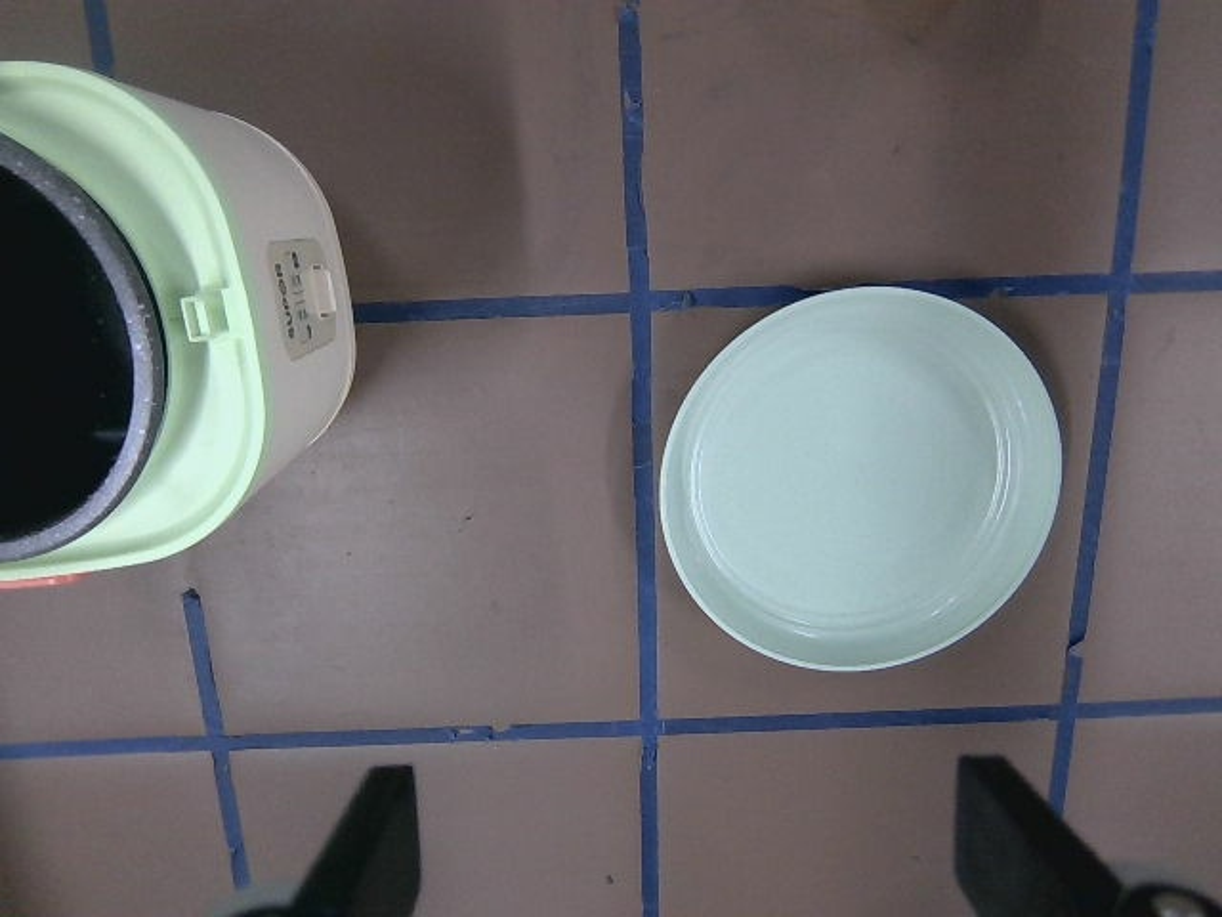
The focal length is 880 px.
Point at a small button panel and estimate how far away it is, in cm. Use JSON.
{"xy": [302, 306], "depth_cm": 33.4}
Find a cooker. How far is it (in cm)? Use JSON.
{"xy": [231, 438], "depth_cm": 29.0}
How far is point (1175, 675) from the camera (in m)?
0.50
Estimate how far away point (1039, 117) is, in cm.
41.6
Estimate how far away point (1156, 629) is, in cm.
48.9
